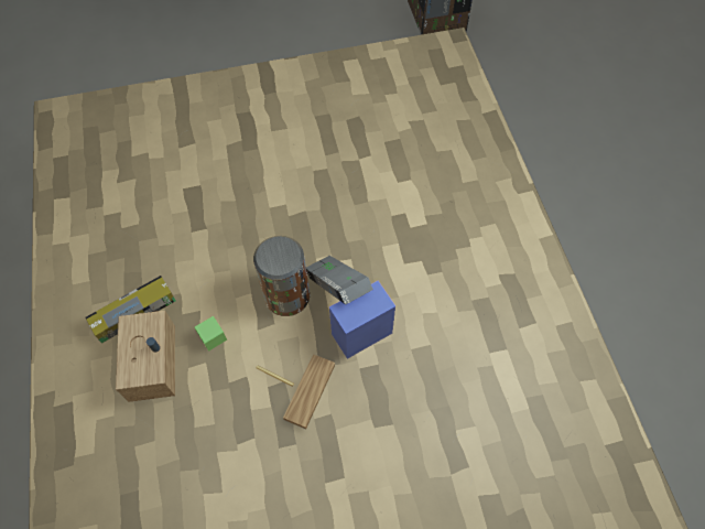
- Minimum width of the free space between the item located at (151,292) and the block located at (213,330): 6.6 cm
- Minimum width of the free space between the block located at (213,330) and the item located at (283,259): 7.2 cm
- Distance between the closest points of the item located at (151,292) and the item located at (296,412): 22.1 cm
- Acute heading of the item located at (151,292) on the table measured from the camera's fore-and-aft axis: 57 degrees
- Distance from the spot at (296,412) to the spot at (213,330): 16.2 cm
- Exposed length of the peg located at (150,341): 2.4 cm
